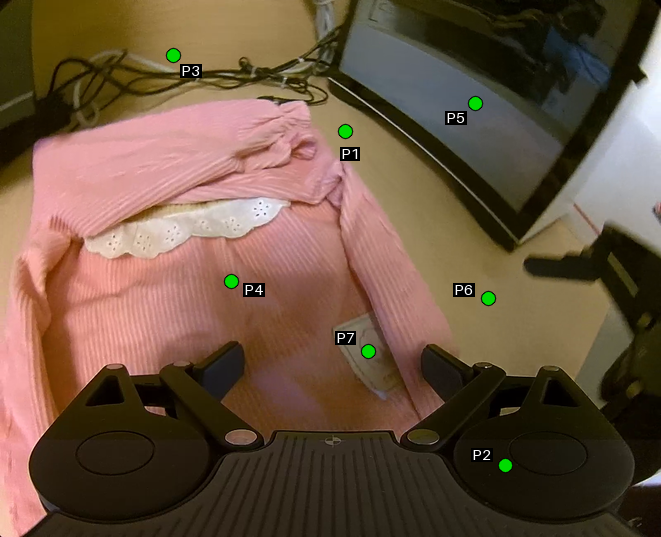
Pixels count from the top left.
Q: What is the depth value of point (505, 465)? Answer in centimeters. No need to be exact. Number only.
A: 5
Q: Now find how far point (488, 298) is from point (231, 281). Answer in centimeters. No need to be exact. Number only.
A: 21
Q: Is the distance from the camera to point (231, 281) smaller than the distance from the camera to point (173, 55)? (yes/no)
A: Yes.
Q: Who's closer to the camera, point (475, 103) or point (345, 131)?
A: point (475, 103)
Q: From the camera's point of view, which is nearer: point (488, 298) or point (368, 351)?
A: point (368, 351)
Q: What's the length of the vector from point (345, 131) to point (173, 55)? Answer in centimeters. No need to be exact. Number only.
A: 26
